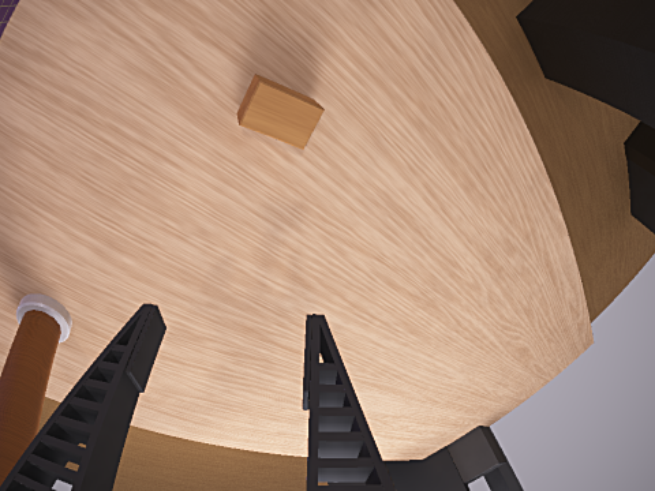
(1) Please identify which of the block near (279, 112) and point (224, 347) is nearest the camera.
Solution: the block near (279, 112)
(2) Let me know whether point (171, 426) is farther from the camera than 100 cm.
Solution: no
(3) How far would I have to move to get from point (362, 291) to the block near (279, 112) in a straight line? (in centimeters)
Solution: 31.7 cm
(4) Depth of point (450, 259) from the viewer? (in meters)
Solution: 0.551 m
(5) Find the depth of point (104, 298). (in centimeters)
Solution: 40.9 cm
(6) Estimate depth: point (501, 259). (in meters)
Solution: 0.596 m
